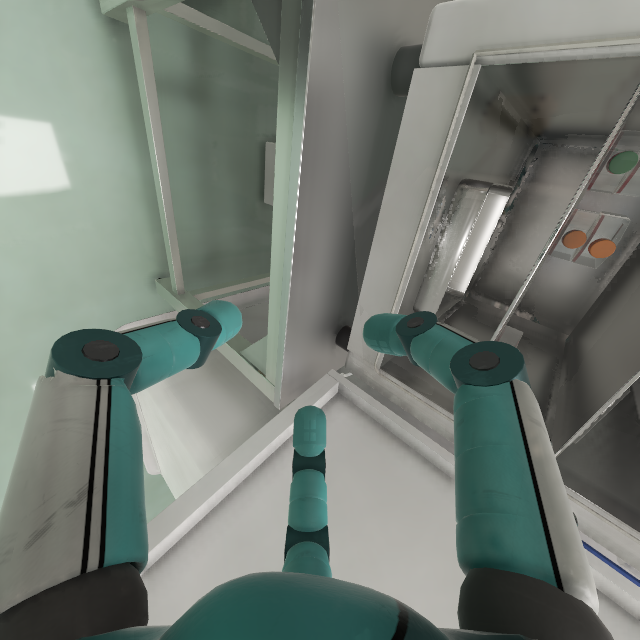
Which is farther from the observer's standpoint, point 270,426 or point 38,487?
point 270,426

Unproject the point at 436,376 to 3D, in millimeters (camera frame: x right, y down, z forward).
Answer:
(39, 19, 90)

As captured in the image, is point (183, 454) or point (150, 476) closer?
point (183, 454)

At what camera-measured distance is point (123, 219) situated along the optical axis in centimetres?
85.8

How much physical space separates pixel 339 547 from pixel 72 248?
3.380ft

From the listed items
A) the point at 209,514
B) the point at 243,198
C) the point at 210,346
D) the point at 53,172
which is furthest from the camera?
the point at 243,198

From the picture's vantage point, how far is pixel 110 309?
944 millimetres

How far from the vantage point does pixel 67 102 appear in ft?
2.195

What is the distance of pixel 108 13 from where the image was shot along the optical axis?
61.5 centimetres

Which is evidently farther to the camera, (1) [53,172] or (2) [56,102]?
(1) [53,172]

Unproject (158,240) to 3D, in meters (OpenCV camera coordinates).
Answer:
(-0.582, -0.287, 0.959)

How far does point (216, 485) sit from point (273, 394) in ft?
0.754

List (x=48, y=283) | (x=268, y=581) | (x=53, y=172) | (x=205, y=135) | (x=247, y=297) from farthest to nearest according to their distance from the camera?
(x=247, y=297), (x=205, y=135), (x=48, y=283), (x=53, y=172), (x=268, y=581)

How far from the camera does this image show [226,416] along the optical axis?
0.776 m

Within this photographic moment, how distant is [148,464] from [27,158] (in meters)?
1.373

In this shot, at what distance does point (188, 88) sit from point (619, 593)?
1.425 m

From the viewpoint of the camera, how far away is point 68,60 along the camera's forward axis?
25.28 inches

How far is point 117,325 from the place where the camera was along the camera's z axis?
0.985 metres

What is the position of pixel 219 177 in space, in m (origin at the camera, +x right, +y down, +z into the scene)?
(-0.384, -0.545, 1.018)

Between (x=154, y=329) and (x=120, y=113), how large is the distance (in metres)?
1.017

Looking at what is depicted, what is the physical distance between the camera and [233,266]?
4.065 feet

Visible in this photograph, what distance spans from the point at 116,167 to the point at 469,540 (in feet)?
3.582

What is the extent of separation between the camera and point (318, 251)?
47.7cm
